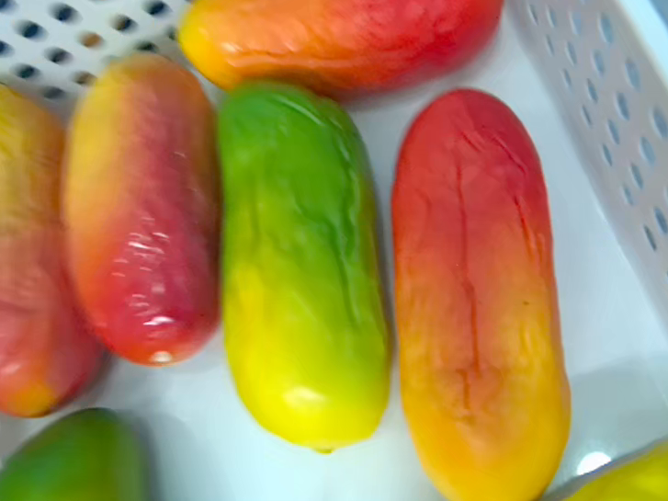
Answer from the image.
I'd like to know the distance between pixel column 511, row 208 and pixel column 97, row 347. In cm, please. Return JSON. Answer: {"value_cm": 15.1}
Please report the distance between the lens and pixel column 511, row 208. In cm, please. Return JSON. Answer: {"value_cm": 17.6}
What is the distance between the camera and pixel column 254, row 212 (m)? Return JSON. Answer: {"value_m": 0.200}
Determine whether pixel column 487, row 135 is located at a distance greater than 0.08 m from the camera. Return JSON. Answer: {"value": true}
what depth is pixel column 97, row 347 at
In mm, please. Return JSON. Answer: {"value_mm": 230}
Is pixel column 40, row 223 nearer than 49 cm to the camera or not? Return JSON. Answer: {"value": true}
